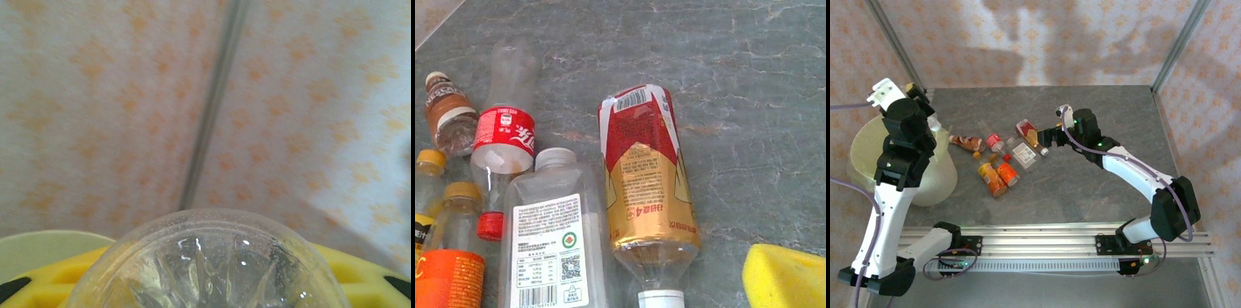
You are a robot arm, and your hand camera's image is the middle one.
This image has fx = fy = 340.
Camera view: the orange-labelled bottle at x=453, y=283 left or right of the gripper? Left.
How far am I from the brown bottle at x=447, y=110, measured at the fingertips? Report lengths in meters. 0.320m.
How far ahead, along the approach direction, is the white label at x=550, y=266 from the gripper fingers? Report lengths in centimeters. 11.7cm.
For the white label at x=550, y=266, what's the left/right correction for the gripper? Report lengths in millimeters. 16mm left.
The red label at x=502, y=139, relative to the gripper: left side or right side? Left.
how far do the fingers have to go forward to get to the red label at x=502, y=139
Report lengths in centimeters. 22.7cm.
